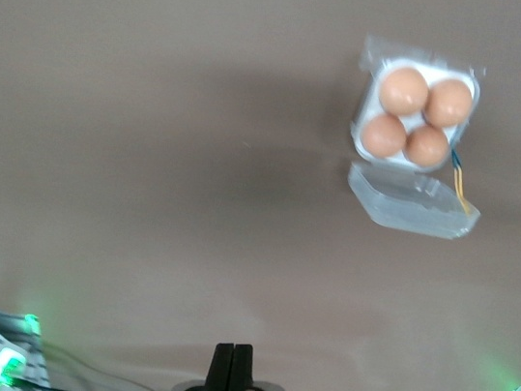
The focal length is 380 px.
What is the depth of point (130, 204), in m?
0.46
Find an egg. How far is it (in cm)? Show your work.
Pixel: (404, 89)
Endpoints: (380, 99), (426, 84)
Size in pixels = √((426 - 380)² + (99 - 84)²) = 48 px
Physical size ≈ 4.1 cm
Distance from the camera = focal length × physical size / size in pixels = 380 × 4.1 / 48 = 32.5 cm
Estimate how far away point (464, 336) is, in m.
0.60
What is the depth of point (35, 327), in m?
0.58
